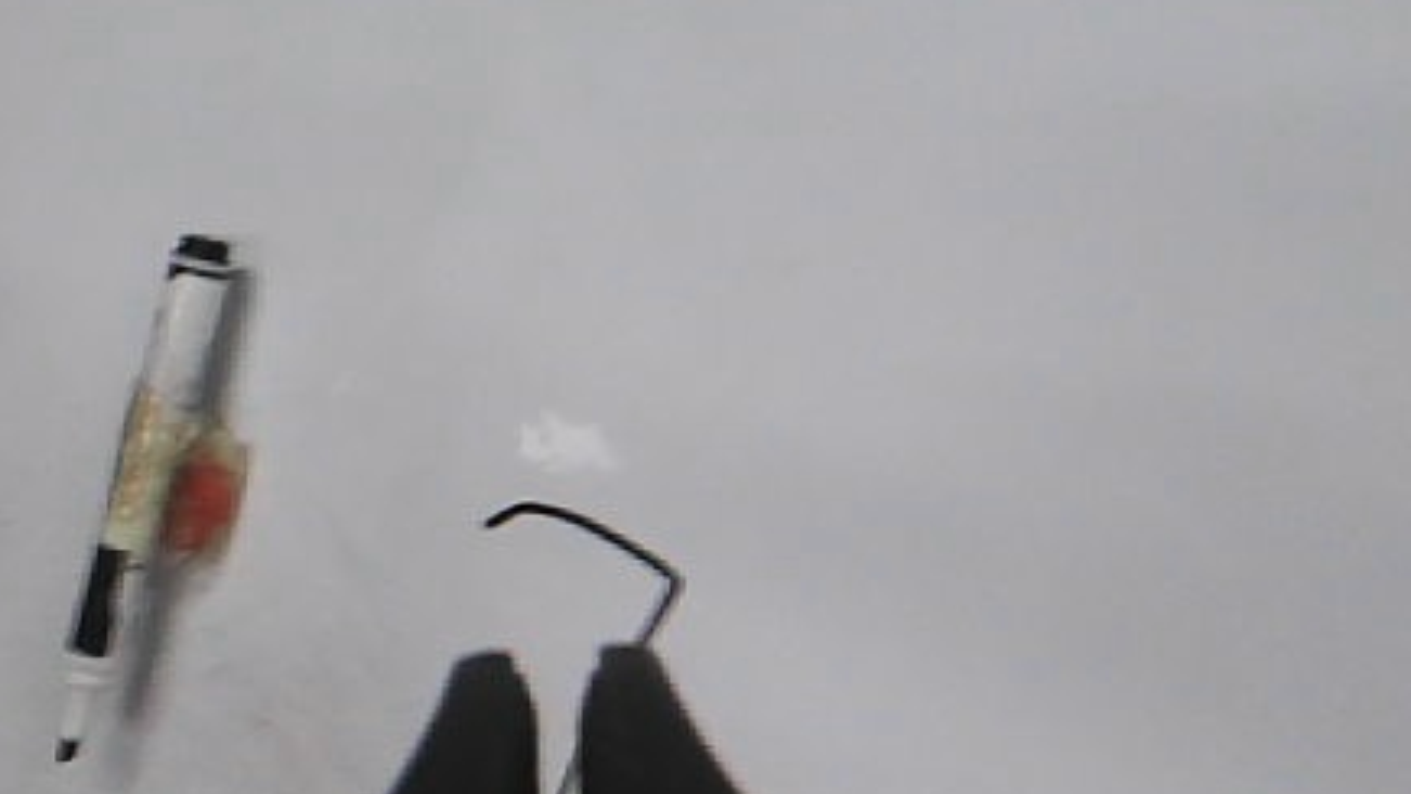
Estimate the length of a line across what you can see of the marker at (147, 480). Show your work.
True size ≈ 13.9 cm
Endpoints: (69, 758), (215, 242)
Apparent size = √((215 - 69)² + (758 - 242)²) = 536 px
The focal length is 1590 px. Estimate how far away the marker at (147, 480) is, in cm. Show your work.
Depth = focal length × true size / apparent size = 1590 × 13.9 / 536 = 41.2 cm
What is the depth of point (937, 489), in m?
0.319
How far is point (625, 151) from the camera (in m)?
0.361
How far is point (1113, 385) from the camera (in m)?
0.302
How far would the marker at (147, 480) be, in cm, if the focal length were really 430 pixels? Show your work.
Depth = focal length × true size / apparent size = 430 × 13.9 / 536 = 11.2 cm
